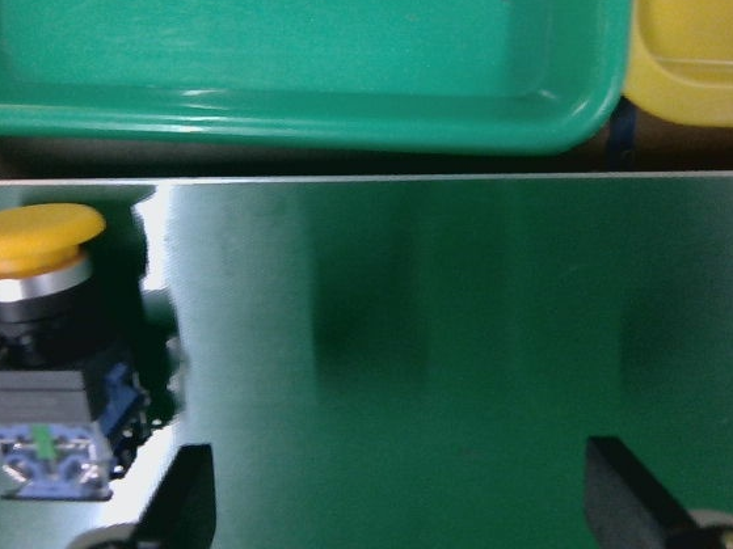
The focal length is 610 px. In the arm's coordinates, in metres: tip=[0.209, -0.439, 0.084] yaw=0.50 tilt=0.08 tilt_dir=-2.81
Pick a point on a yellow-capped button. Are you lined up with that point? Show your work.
Yellow-capped button: pixel (22, 241)
Spot straight below the gripper: (396, 426)
Offset right in the picture ≈ -0.093 m
Offset up in the picture ≈ 0.060 m
Picture right, in the arm's axes = (cos(yaw), sin(yaw)) = (cos(0.50), sin(0.50)) = (0.878, 0.479)
Picture up, in the arm's axes = (-sin(yaw), cos(yaw)) = (-0.479, 0.878)
Move = offset right × picture right + offset up × picture up = -0.093 × (0.878, 0.479) + 0.060 × (-0.479, 0.878) = (-0.110, 0.008) m
Target = tip + move = (0.209, -0.439) + (-0.110, 0.008) = (0.099, -0.431) m
Length of the move = √((-0.110)² + 0.008²) = 0.110 m
Lined up (within 0.02 m)? 0.110 ≥ 0.02, so no
